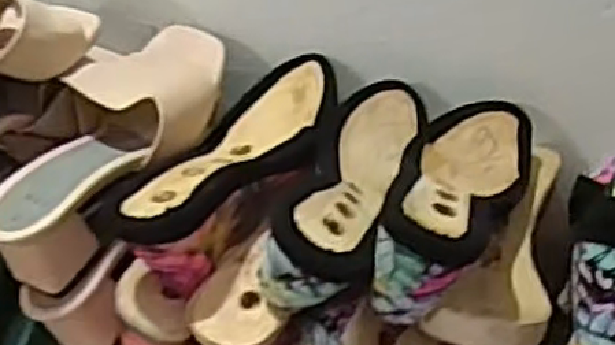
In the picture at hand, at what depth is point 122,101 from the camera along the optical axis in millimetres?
640

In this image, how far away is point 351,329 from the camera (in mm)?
578

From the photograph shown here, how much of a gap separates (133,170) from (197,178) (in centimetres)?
5.4

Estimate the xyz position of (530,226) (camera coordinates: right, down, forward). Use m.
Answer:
(0.156, 0.038, 0.651)

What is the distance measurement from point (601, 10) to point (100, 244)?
39.0 cm

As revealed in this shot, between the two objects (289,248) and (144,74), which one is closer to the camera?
(289,248)

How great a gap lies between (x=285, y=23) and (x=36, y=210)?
9.05 inches

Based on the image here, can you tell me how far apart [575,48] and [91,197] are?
0.363 metres

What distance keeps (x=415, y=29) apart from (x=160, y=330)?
0.955 feet

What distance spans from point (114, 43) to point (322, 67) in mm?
179

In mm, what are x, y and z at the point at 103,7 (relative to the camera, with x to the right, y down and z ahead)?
(-163, -132, 761)

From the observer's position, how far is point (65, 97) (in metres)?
0.670

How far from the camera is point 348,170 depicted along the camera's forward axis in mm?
644

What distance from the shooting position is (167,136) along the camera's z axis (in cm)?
65.1

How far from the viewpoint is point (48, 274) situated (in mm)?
625

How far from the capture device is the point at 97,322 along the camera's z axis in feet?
2.110

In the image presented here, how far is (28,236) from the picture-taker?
1.947ft

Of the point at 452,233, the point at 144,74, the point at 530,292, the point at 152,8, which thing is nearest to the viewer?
the point at 452,233

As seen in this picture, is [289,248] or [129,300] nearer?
[289,248]

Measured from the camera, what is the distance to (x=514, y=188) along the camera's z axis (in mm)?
647

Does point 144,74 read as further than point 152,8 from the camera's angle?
No

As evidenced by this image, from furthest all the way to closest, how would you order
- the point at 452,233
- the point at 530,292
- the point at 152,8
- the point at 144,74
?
the point at 152,8 > the point at 144,74 > the point at 530,292 > the point at 452,233

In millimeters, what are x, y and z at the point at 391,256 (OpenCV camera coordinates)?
(46, 46, 514)
